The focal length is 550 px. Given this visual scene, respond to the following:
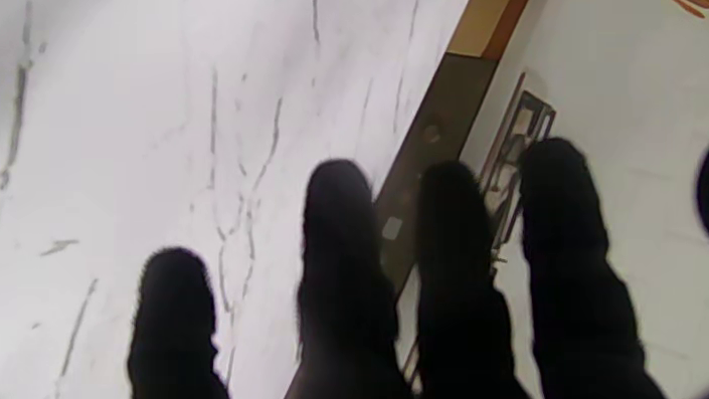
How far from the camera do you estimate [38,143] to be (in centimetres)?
18.9

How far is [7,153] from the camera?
0.179m

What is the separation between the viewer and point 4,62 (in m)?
0.169

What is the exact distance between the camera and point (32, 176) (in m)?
0.191

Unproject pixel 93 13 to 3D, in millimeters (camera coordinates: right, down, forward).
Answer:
(-90, -64, 194)

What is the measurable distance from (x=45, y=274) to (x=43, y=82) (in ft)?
0.236

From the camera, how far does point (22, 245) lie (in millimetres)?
195

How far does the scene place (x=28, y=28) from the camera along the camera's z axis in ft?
0.567

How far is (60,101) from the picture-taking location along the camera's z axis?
0.193 meters

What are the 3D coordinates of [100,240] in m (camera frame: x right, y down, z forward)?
(-0.104, 0.017, 0.231)

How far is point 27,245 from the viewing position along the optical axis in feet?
0.647

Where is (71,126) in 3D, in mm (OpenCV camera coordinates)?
(-100, -26, 201)

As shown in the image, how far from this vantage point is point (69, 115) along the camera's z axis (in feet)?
0.650
